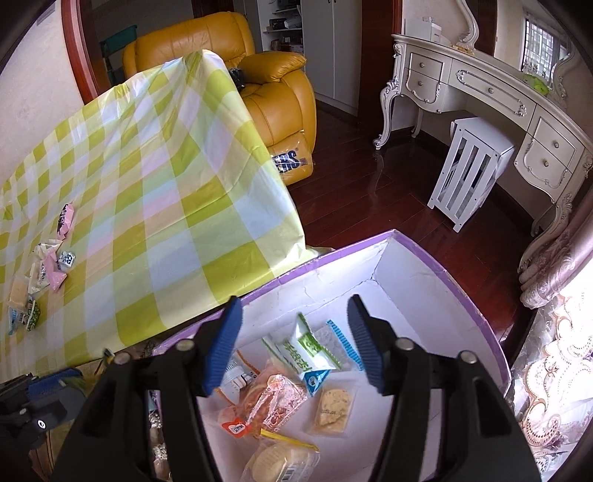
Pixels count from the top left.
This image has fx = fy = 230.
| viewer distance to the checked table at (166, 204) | 26 cm |
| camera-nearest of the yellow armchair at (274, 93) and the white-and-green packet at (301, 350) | the white-and-green packet |
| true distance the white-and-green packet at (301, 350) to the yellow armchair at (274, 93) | 100 cm |
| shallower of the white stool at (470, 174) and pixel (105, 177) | pixel (105, 177) |
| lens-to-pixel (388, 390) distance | 6 cm |
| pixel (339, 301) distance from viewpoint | 32 cm |
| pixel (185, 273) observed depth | 20 cm |
